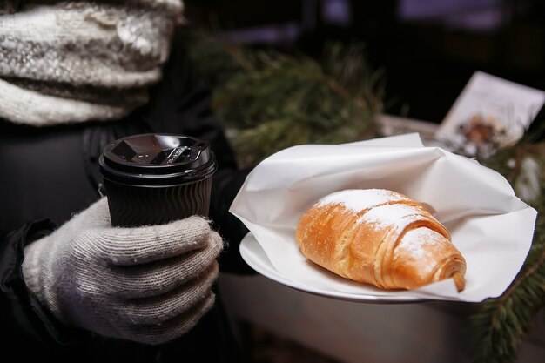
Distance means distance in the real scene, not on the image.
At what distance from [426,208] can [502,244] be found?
0.09m

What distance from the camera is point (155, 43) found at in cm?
76

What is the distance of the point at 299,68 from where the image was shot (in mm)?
1054

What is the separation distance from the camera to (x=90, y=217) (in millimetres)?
555

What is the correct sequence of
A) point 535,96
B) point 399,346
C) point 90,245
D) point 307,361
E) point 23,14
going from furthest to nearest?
1. point 307,361
2. point 535,96
3. point 399,346
4. point 23,14
5. point 90,245

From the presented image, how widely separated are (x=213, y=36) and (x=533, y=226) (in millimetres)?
963

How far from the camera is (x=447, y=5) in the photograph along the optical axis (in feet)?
6.33

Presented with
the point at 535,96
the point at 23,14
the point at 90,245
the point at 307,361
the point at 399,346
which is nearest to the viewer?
the point at 90,245

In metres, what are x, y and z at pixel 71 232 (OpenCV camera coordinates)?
(-0.21, 0.05, 0.55)

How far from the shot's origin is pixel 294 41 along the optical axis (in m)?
1.97

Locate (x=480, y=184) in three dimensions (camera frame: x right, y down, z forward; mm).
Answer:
(233, 3, 585)

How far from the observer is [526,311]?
0.62 m

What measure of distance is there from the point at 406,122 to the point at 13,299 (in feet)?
2.66

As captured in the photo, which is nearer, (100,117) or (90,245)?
(90,245)

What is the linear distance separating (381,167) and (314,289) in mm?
180

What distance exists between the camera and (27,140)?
2.24ft

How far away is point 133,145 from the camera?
19.4 inches

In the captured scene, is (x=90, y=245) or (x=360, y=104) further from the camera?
(x=360, y=104)

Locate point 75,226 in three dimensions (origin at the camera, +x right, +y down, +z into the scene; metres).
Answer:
(-0.21, 0.05, 0.56)

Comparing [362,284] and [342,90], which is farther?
[342,90]

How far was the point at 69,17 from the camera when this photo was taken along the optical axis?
0.68 meters

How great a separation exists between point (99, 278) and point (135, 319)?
55 millimetres

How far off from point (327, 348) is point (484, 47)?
52.3 inches
